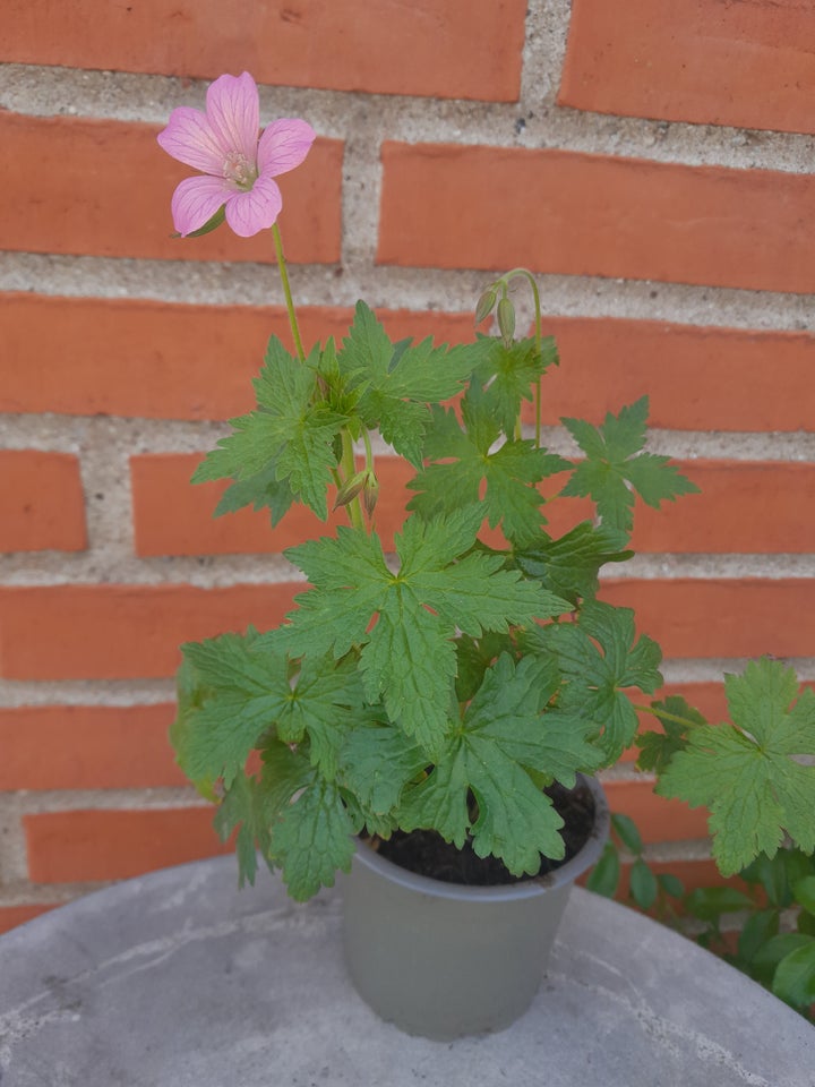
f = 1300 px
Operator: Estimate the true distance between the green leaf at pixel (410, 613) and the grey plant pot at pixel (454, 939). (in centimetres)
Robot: 15.1 cm
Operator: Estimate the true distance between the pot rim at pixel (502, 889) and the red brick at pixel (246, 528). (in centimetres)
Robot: 22.5 cm
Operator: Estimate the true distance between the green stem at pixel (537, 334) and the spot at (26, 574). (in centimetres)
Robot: 28.0 cm
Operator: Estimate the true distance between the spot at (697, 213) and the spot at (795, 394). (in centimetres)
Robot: 10.5 cm
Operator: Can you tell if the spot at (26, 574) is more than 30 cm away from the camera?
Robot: yep
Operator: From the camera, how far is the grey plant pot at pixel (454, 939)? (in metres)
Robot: 0.514 m
